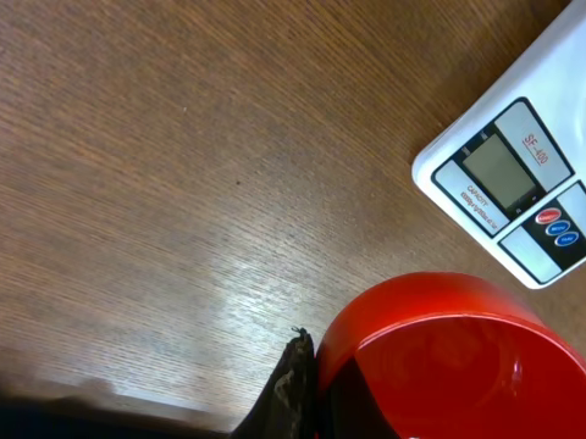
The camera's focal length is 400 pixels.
1. which is nearer, the point at [230, 107] or the point at [199, 290]
the point at [230, 107]
2. How far back from the lens is the point at [352, 24]?
16.2 centimeters
3. How far does the camera sit from the point at [447, 142]?
18.3 centimeters
4. how far is it the point at [199, 290] to the point at [109, 295]
4.3 centimeters
5. Depth of the point at [441, 164] from the viewer?
18.7 centimeters
6. Given 10 centimeters, is the point at [109, 295] nearer the camera than that? Yes or no?
no
7. How far into the scene is the point at [145, 224], counting from the camera?
18.8 centimeters
8. Estimate the real-world distance between the point at [352, 24] and the point at [441, 164].
7.6 centimeters
